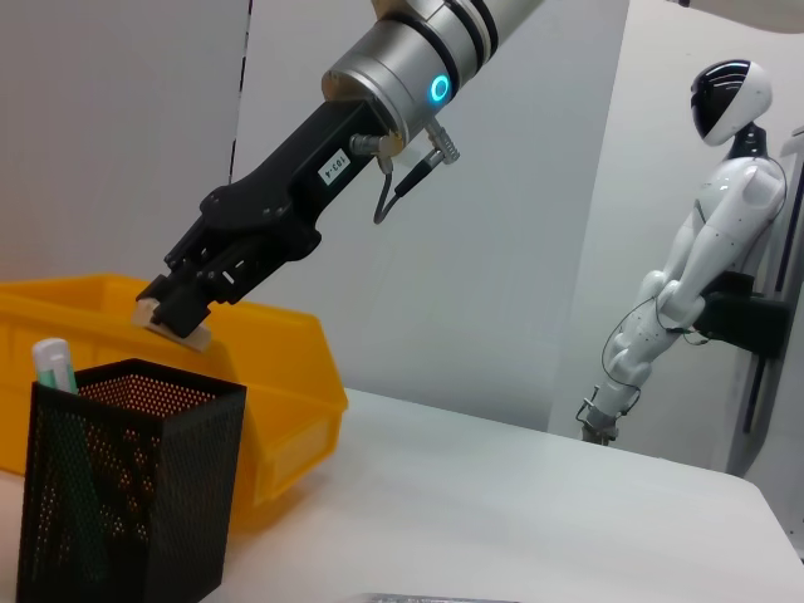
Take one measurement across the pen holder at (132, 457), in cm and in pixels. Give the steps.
True span ≈ 9.6 cm
Edges: (26, 477), (232, 493)
Apparent span = √((232 − 26)² + (493 − 477)²) = 207 px
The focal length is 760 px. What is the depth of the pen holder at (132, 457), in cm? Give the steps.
Distance = focal length × true span ÷ apparent span = 760 × 9.6 ÷ 207 = 35.2 cm
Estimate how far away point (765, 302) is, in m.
1.813
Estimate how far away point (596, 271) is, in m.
2.426
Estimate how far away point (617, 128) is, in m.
2.346
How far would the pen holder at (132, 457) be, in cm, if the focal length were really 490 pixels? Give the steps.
Distance = focal length × true span ÷ apparent span = 490 × 9.6 ÷ 207 = 22.7 cm
